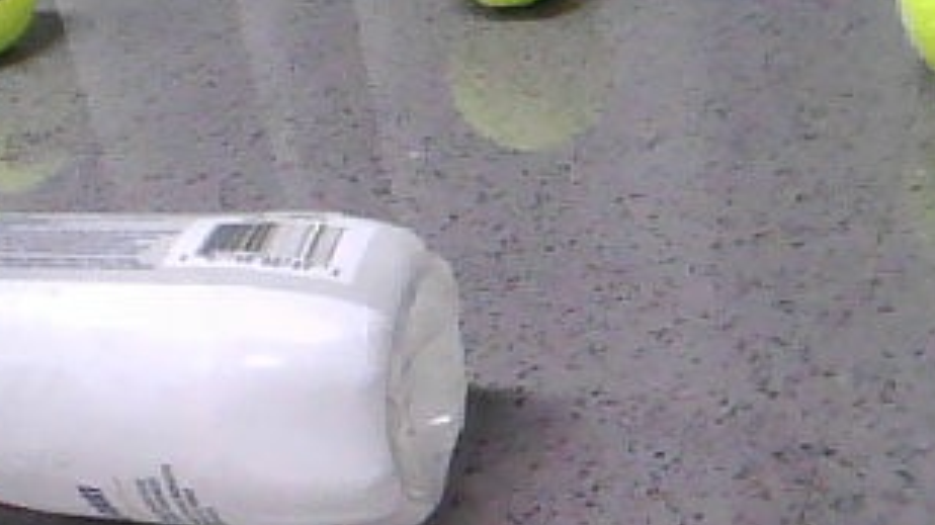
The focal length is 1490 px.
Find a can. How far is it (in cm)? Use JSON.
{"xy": [250, 374], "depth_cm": 31.2}
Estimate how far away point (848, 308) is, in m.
0.39
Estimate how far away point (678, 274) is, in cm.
41.8
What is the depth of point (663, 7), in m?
0.58
